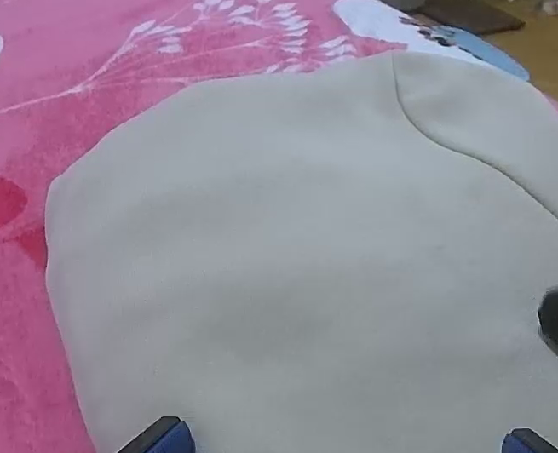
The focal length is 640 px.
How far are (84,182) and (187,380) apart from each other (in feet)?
0.309

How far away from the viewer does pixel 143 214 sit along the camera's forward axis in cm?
20.6

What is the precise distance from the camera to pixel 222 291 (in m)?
0.184

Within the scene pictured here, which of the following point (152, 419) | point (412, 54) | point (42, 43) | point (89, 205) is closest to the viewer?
point (152, 419)

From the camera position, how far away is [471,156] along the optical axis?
0.828 feet

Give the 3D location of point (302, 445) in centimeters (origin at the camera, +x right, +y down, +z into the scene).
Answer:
(0.5, 5.5, 15.6)

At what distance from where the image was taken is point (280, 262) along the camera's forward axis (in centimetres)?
19.3

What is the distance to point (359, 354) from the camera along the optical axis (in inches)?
6.91

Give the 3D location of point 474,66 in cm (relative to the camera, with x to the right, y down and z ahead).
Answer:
(9.6, -8.2, 30.4)

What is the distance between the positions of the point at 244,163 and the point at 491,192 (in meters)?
0.093

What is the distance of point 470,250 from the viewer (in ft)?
0.682

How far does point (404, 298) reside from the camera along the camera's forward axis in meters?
0.190

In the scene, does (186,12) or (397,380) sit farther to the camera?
(186,12)

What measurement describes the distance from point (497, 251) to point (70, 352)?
0.145m

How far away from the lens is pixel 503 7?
76.30 inches

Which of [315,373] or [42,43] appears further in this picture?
[42,43]

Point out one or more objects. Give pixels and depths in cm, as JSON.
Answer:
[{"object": "cream garment", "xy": [329, 282], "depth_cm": 19.0}]

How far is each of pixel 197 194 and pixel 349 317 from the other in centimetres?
6.6
